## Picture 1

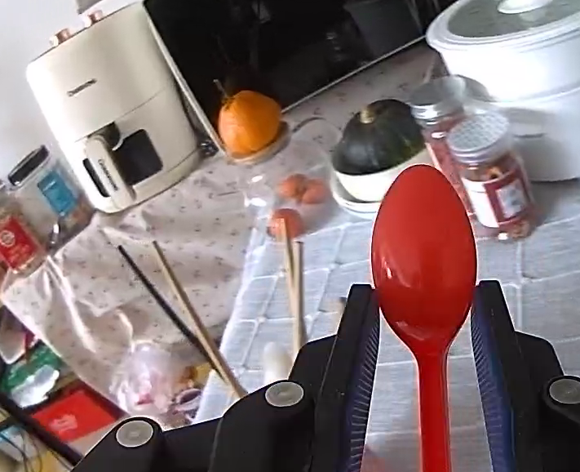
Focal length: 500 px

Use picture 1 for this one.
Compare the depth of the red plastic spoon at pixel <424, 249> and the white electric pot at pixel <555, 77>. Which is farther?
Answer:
The white electric pot
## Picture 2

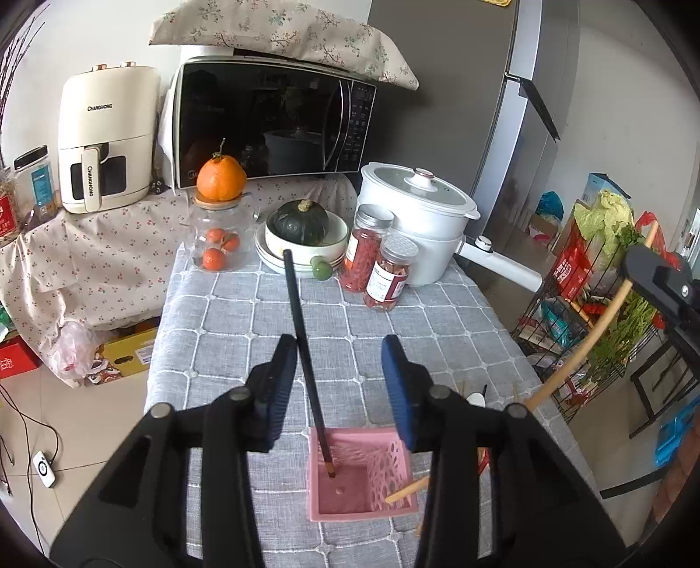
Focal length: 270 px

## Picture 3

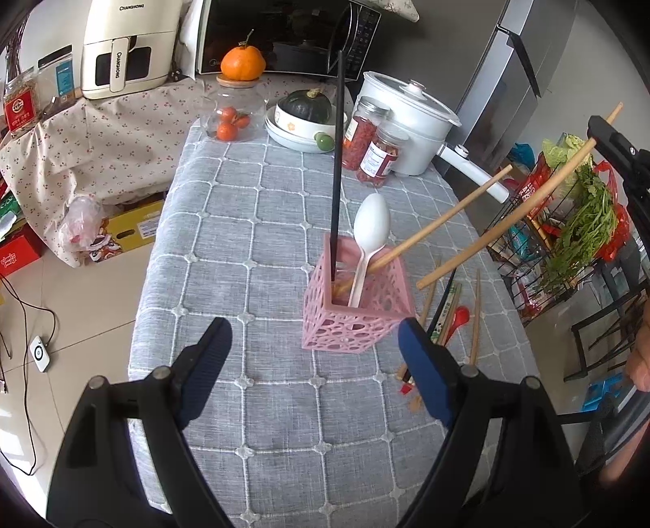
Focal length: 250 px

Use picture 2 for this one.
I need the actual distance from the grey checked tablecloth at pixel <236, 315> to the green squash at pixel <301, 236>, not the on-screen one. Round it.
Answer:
About 16 cm
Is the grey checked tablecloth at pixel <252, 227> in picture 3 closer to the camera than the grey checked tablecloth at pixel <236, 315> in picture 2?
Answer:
Yes
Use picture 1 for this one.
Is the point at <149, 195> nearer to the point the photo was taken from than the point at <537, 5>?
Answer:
No
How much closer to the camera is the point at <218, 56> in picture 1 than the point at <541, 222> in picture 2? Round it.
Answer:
130 cm
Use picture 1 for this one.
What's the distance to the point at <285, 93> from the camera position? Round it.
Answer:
About 69 cm
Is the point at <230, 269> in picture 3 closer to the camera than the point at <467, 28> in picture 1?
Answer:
Yes
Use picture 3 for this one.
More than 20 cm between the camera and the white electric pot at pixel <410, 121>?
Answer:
Yes
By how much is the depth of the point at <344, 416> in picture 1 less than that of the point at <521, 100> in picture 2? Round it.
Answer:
33 cm
